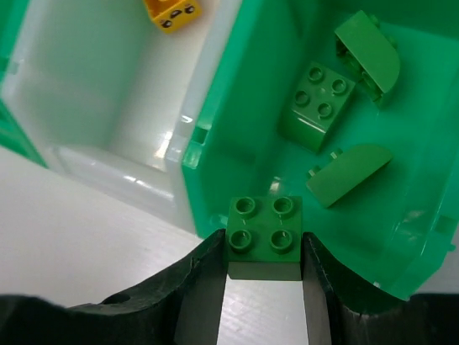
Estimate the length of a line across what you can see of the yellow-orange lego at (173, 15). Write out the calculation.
Real size ≈ 3.5 cm
Opposite edges: (148, 15), (199, 15)
Size in pixels = 199 − 148 = 51 px
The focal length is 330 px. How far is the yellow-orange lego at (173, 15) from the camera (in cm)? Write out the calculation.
Distance from the camera = focal length × real size ÷ size in pixels = 330 × 3.5 ÷ 51 = 22.6 cm
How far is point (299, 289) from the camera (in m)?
0.22
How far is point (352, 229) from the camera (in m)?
0.21
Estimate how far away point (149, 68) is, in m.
0.25
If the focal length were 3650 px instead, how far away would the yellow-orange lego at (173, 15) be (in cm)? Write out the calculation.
Distance from the camera = focal length × real size ÷ size in pixels = 3650 × 3.5 ÷ 51 = 250.5 cm
